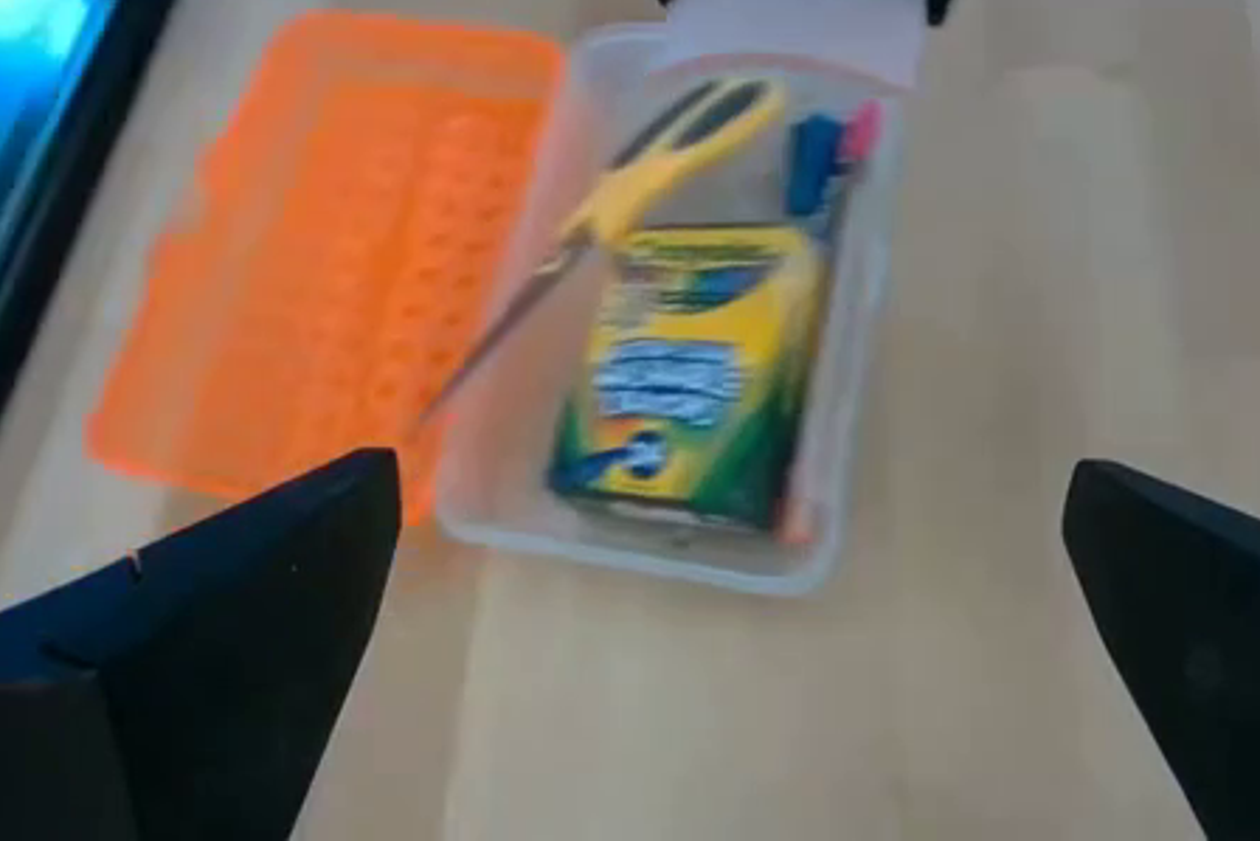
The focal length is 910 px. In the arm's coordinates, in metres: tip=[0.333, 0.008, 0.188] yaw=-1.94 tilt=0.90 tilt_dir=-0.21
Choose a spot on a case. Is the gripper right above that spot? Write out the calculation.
Case: pixel (819, 563)
Going straight down, the gripper lands at: (819, 730)
Gap right in the picture ≈ 0.005 m
Gap up in the picture ≈ 0.050 m
Picture right, in the arm's axes = (cos(yaw), sin(yaw)) = (cos(-1.94), sin(-1.94)) = (-0.361, -0.933)
Picture up, in the arm's axes = (-sin(yaw), cos(yaw)) = (0.933, -0.361)
Move = gap right × picture right + gap up × picture up = 0.005 × (-0.361, -0.933) + 0.050 × (0.933, -0.361) = (0.045, -0.023) m
Goal = tip + move = (0.333, 0.008) + (0.045, -0.023) = (0.378, -0.015) m
Length of the move = √(0.045² + (-0.023)²) = 0.051 m
Lined up (within 0.02 m)? 0.051 ≥ 0.02, so no
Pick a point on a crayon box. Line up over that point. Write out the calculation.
Crayon box: pixel (687, 367)
Going straight down, the gripper lands at: (819, 730)
Gap right in the picture ≈ -0.030 m
Gap up in the picture ≈ 0.104 m
Picture right, in the arm's axes = (cos(yaw), sin(yaw)) = (cos(-1.94), sin(-1.94)) = (-0.361, -0.933)
Picture up, in the arm's axes = (-sin(yaw), cos(yaw)) = (0.933, -0.361)
Move = gap right × picture right + gap up × picture up = -0.030 × (-0.361, -0.933) + 0.104 × (0.933, -0.361) = (0.108, -0.010) m
Goal = tip + move = (0.333, 0.008) + (0.108, -0.010) = (0.441, -0.002) m
Length of the move = √(0.108² + (-0.010)²) = 0.108 m
Lined up already (within 0.02 m)? 0.108 ≥ 0.02, so no
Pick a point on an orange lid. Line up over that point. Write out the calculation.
Orange lid: pixel (338, 251)
Going straight down, the gripper lands at: (819, 730)
Gap right in the picture ≈ -0.183 m
Gap up in the picture ≈ 0.194 m
Picture right, in the arm's axes = (cos(yaw), sin(yaw)) = (cos(-1.94), sin(-1.94)) = (-0.361, -0.933)
Picture up, in the arm's axes = (-sin(yaw), cos(yaw)) = (0.933, -0.361)
Move = gap right × picture right + gap up × picture up = -0.183 × (-0.361, -0.933) + 0.194 × (0.933, -0.361) = (0.247, 0.101) m
Goal = tip + move = (0.333, 0.008) + (0.247, 0.101) = (0.580, 0.109) m
Length of the move = √(0.247² + 0.101²) = 0.267 m
Lined up already (within 0.02 m)? 0.267 ≥ 0.02, so no
